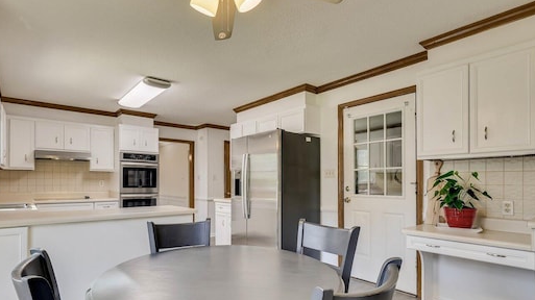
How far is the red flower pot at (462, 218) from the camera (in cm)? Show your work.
Opposite edges: (444, 216), (475, 217)
Physical size: about 26.1 cm
Size in the image = sqrt((475 - 444)^2 + (217 - 216)^2) = 31 px
Focal length: about 300 px
Distance from the camera = focal length * physical size / size in the image = 300 * 26.1 / 31 = 252.6 cm
